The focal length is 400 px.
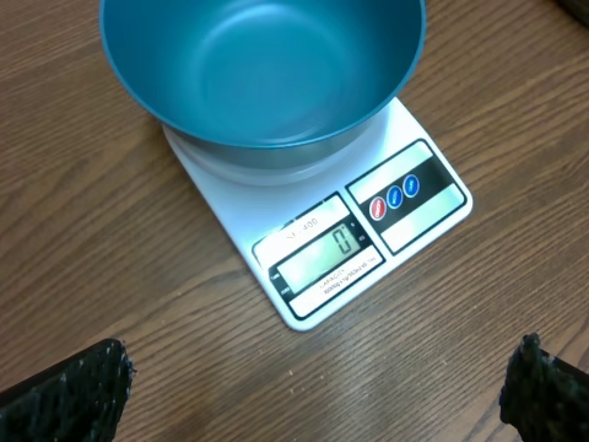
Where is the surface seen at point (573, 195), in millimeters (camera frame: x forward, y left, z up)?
(281, -208, 19)

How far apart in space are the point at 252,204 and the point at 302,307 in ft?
0.237

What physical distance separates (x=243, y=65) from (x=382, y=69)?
0.092m

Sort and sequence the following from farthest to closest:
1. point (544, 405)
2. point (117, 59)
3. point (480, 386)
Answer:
point (480, 386)
point (117, 59)
point (544, 405)

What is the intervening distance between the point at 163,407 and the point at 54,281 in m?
0.108

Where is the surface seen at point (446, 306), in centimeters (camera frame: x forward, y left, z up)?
(25.8, -10.1, -5.7)

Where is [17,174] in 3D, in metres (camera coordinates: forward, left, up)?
(0.291, 0.193, 0.032)

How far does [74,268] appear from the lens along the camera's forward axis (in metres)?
0.270

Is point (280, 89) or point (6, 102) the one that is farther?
point (6, 102)

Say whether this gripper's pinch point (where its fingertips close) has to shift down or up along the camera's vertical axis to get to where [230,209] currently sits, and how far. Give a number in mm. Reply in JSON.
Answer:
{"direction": "up", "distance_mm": 41}

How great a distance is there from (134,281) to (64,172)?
9.7 cm

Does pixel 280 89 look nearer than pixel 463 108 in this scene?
Yes

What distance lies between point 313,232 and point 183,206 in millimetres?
94

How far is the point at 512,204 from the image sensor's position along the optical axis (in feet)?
0.917

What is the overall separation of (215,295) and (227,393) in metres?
0.060

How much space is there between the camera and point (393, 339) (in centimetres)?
25.3

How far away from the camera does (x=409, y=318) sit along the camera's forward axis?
10.10 inches

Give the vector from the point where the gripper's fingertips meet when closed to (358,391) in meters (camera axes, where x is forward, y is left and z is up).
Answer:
(0.149, -0.034, -0.071)

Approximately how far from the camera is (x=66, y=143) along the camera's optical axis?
298mm

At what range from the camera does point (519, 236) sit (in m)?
0.272

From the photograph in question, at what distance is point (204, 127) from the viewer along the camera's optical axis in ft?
0.830

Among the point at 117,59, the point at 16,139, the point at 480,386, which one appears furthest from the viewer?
the point at 16,139

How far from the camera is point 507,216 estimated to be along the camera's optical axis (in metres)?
0.277

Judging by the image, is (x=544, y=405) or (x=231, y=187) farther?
(x=231, y=187)

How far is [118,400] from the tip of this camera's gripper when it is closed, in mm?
48

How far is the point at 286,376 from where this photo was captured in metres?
0.247

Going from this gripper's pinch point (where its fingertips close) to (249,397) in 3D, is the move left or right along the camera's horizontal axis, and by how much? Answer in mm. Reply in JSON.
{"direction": "left", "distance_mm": 33}
